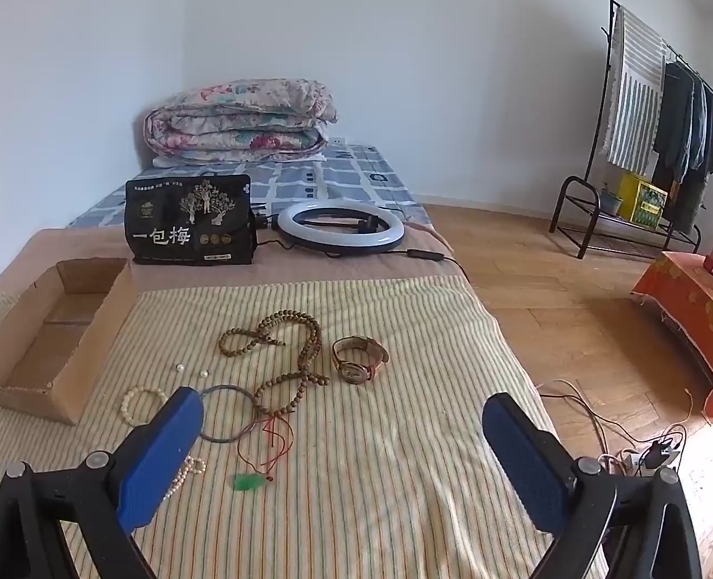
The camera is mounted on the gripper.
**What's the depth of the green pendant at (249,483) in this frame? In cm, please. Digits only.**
25.2

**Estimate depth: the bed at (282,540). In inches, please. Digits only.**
8.3

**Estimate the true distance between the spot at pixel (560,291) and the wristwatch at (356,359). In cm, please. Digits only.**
120.0

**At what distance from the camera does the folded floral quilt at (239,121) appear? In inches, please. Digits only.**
43.0

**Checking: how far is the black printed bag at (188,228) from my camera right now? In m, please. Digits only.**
0.511

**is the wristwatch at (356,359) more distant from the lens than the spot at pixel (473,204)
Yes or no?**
no

